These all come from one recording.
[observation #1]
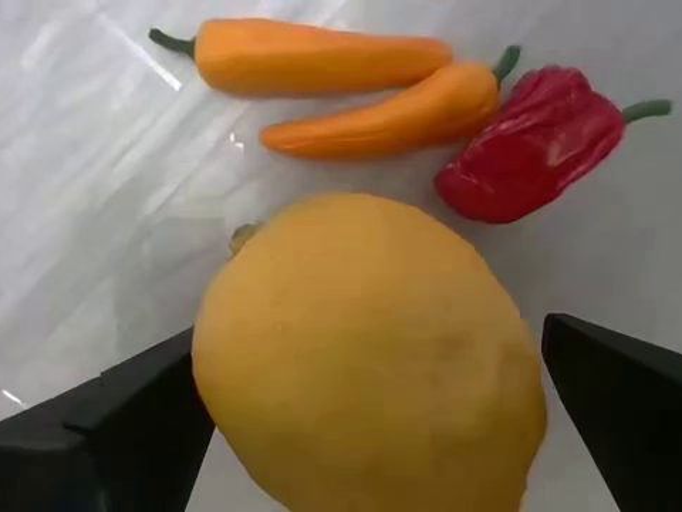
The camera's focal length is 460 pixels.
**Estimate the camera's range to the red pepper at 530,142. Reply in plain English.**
The photo places the red pepper at 530,142 at a depth of 3.5 in.

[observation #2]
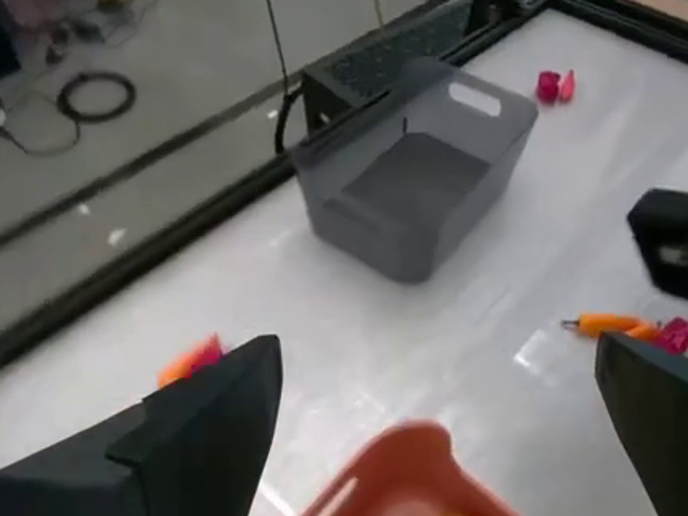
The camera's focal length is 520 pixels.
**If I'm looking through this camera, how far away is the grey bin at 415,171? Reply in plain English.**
The estimated depth of the grey bin at 415,171 from the camera is 20.2 in.

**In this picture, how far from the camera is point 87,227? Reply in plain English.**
The camera sees point 87,227 at a depth of 67.1 in.

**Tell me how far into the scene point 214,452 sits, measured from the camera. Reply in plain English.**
From where the picture was taken, point 214,452 is about 3.1 in away.

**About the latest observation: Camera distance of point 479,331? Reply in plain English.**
Point 479,331 has a depth from the camera of 15.8 in.

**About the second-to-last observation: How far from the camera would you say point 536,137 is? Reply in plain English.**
The camera sees point 536,137 at a depth of 3.5 in.

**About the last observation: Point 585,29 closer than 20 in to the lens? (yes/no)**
No

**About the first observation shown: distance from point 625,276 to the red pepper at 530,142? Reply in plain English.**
As the crow flies, point 625,276 to the red pepper at 530,142 is 2.1 in.

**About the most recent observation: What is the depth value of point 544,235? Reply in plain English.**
From where the picture was taken, point 544,235 is about 18.2 in away.

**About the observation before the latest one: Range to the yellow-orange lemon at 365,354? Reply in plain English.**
Looking through the camera, the yellow-orange lemon at 365,354 is about 2.7 in away.

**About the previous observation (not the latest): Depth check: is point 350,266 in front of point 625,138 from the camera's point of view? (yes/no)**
Yes

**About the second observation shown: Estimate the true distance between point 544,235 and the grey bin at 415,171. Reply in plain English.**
The distance separating point 544,235 and the grey bin at 415,171 is roughly 5.5 in.

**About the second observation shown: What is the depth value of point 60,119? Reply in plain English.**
Looking through the camera, point 60,119 is about 81.1 in away.

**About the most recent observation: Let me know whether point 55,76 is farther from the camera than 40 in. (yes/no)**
Yes

